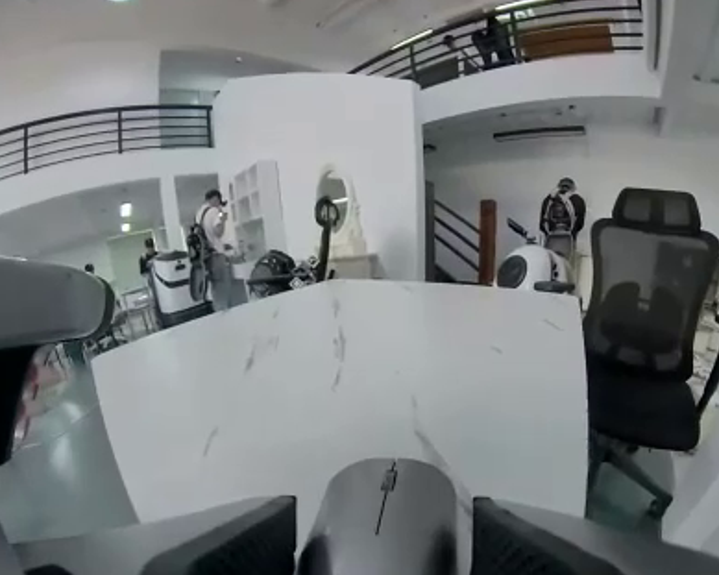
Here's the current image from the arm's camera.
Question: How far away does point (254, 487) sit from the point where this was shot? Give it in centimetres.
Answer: Close to 12.8 centimetres.

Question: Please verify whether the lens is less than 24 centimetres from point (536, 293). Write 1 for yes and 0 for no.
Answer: 0

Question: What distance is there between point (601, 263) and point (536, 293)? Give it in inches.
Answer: ~27.8 inches

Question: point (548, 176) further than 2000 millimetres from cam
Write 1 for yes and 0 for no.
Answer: 1

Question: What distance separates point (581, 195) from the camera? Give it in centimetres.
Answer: Around 304.4 centimetres.

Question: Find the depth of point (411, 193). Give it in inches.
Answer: I'd estimate 80.6 inches.

